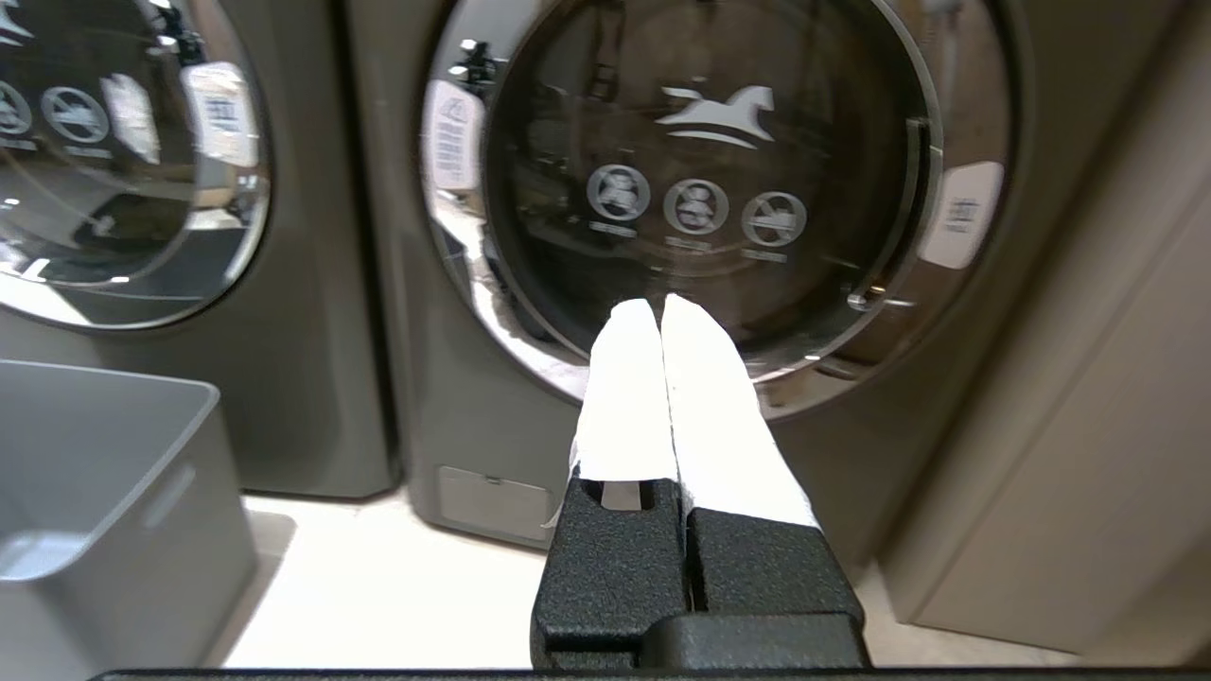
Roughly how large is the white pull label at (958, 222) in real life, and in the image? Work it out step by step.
Actual span ≈ 9.5 cm
Edges: (944, 266), (979, 163)
Apparent span = √((979 - 944)² + (266 - 163)²) = 109 px
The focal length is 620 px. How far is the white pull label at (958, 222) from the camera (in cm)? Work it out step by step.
Distance = focal length · actual span / apparent span = 620 · 9.5 / 109 = 54.0 cm
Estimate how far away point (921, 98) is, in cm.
51.8
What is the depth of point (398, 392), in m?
0.794
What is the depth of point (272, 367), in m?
0.790
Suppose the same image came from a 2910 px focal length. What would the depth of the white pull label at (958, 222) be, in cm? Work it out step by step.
Distance = focal length · actual span / apparent span = 2910 · 9.5 / 109 = 253.6 cm
